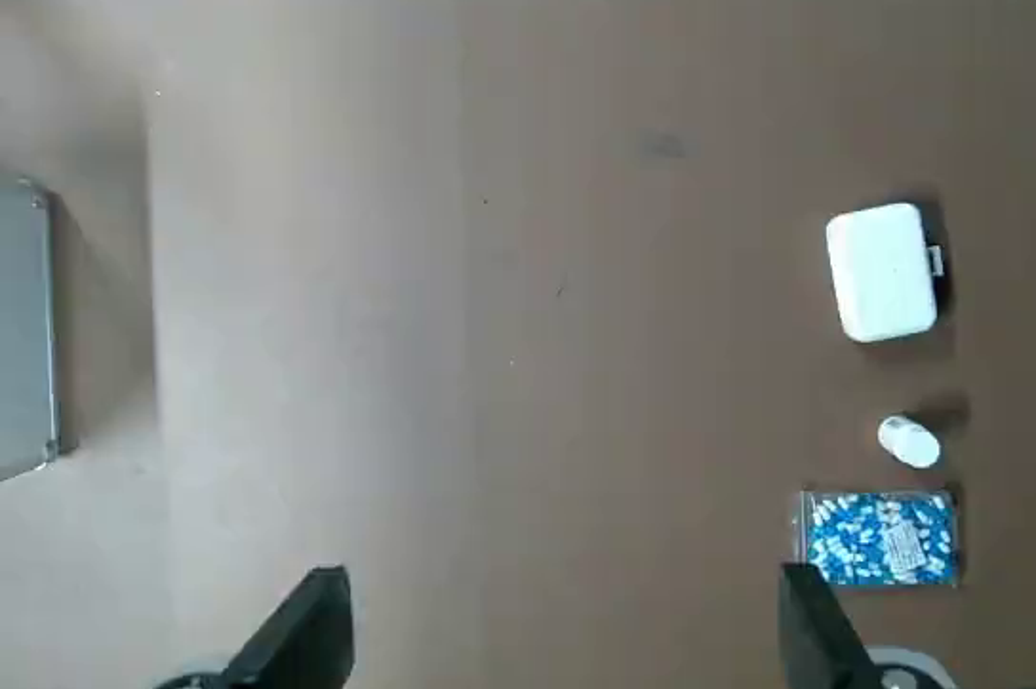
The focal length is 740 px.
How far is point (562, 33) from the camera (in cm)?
62.8
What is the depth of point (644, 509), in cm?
65.3
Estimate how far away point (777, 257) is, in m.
0.638
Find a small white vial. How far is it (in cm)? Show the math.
Pixel: (899, 434)
Opposite edges: (880, 423), (936, 460)
Size in the image = sqrt((936 - 880)^2 + (460 - 423)^2) = 67 px
Physical size ≈ 5.6 cm
Distance from the camera = focal length * physical size / size in the image = 740 * 5.6 / 67 = 61.9 cm
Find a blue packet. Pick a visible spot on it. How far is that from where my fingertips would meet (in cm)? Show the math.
Where the fingertips would meet: at (571, 571), depth ≈ 15.6 cm
Blue packet: at (882, 537), depth ≈ 64.4 cm
Ahead = object depth - fingertip depth = 64.4 - 15.6 = 48.8 cm
Right of the fingertips ≈ 24.6 cm
Down from the fingertips ≈ 14.2 cm
Straight-line distance = sqrt(ahead^2 + right^2 + down^2) = sqrt(48.8^2 + 24.6^2 + 14.2^2) = 56.5 cm
